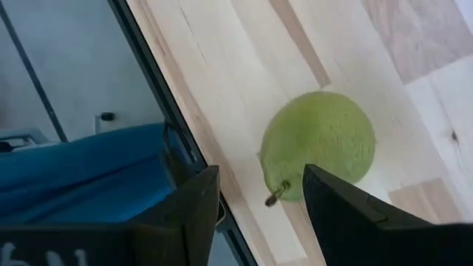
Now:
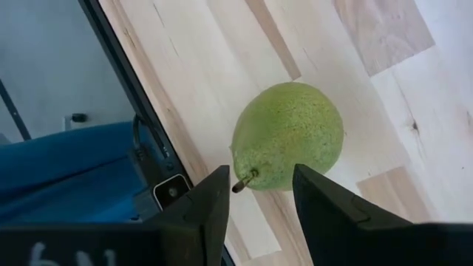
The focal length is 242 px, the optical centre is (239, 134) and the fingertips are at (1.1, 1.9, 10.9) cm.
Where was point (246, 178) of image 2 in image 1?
[278, 191]
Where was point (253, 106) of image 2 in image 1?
[282, 116]
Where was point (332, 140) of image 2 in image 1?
[364, 151]
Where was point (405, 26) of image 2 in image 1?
[445, 31]
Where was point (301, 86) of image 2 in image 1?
[331, 96]
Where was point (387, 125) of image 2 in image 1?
[423, 136]
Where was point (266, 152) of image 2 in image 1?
[297, 165]
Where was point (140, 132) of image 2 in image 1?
[169, 137]
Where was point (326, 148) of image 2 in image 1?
[357, 159]
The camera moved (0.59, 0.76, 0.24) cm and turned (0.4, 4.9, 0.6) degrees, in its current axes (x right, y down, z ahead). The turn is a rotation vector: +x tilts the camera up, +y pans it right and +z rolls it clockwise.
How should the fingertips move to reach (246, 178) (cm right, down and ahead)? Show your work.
Match in image 1: (278, 191)
Lens distortion: small
Without the rotation = (278, 191) rotated by (-0.4, -4.9, -0.6) degrees = (258, 192)
Parallax in y = 192 - 178 = 14 px
Pixels from centre = 192 - 134 = 58 px
Depth = (focal length × move down - pixels from centre × move ahead) / parallax = (242 × 0.76 - 58 × 0.24) / 14 = (183.92 - 13.92) / 14 = 170 / 14 = 12.1 cm
Right of the camera = (x - centre x) × depth / focal length = (246 - 239) × 12.1 / 242 = 0.4 cm
Down from the camera = (y - centre y) × depth / focal length = (178 - 134) × 12.1 / 242 = 2.2 cm
From the fingertips = (right, down, depth) - fingertips = (0.4, 2.2, 12.1) - (1.1, 1.9, 10.9) = (-0.7, 0.3, 1.2) cm
If I closed now, would that point be between the fingertips? maybe
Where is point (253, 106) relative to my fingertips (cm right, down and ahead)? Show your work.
Match in image 1: (282, 116)
Lens distortion: small
Without the rotation = (282, 116) rotated by (-0.4, -4.9, -0.6) degrees = (261, 118)
Parallax in y = 118 - 106 = 12 px
Pixels from centre = 118 - 134 = -16 px
Depth = (focal length × move down - pixels from centre × move ahead) / parallax = (242 × 0.76 - (-16) × 0.24) / 12 = (183.92 - (-3.84)) / 12 = 187.76 / 12 = 15.6 cm
Right of the camera = (x - centre x) × depth / focal length = (253 - 239) × 15.6 / 242 = 0.9 cm
Down from the camera = (y - centre y) × depth / focal length = (106 - 134) × 15.6 / 242 = -1.8 cm
From the fingertips = (right, down, depth) - fingertips = (0.9, -1.8, 15.6) - (1.1, 1.9, 10.9) = (-0.2, -3.7, 4.7) cm
If I closed now, would that point be between the fingertips? no
